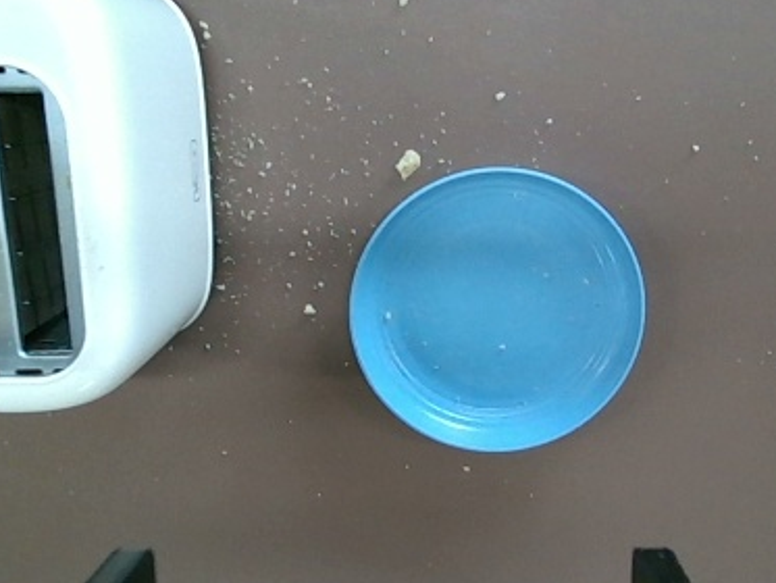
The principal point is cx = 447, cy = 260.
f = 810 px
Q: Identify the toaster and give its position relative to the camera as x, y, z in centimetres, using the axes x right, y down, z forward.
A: -17.4, -8.8, 36.2
